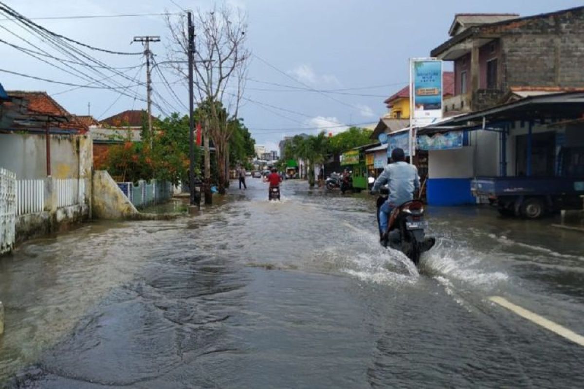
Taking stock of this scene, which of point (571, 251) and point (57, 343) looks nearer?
point (57, 343)

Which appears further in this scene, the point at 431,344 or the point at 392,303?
the point at 392,303

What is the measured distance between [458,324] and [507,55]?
2269cm

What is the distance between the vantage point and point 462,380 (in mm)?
4160

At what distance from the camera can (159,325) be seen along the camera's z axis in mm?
5734

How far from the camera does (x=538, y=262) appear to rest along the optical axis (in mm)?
9211

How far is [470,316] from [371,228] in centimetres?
920

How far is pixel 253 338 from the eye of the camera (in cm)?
520

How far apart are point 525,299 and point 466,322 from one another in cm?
135

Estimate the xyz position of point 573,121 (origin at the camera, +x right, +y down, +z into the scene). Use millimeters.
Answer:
(7156, -1849, 14648)

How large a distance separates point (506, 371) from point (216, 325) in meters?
2.71

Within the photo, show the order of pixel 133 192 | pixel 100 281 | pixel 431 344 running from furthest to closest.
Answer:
pixel 133 192
pixel 100 281
pixel 431 344

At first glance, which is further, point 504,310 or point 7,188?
point 7,188

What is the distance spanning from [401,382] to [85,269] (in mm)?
6350

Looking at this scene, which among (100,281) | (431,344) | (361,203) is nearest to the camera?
(431,344)

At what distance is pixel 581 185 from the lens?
16.8 meters

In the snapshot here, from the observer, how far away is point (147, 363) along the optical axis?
459 cm

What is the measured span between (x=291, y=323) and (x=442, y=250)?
5.51 metres

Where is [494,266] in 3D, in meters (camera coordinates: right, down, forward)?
(3.09, 1.10, 8.80)

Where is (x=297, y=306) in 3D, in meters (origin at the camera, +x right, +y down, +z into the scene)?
(0.06, 1.24, 6.41)

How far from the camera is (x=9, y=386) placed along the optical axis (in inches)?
163

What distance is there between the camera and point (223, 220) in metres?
17.6

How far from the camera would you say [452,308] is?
20.2ft
